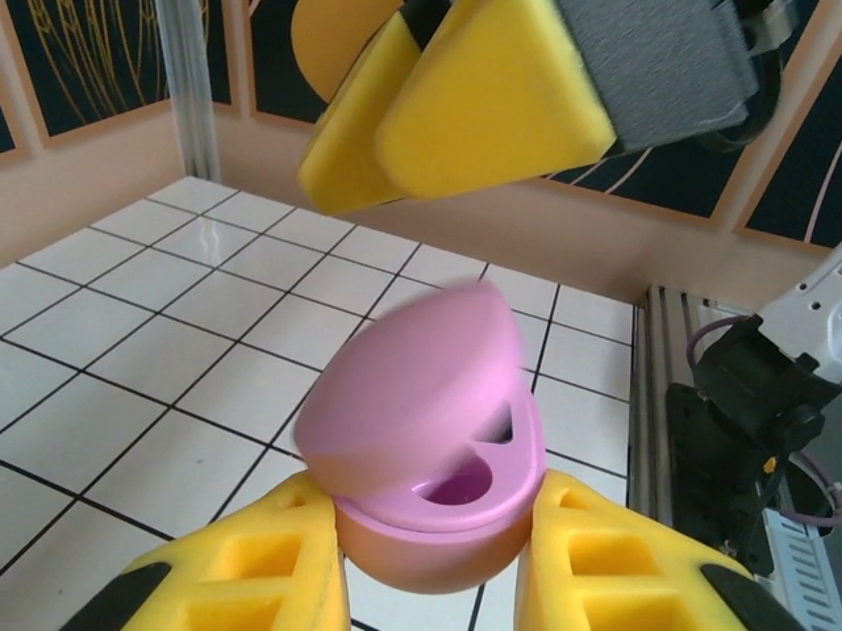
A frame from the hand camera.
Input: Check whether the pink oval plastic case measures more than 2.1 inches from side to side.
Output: no
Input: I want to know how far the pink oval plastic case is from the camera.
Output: 3.0 inches
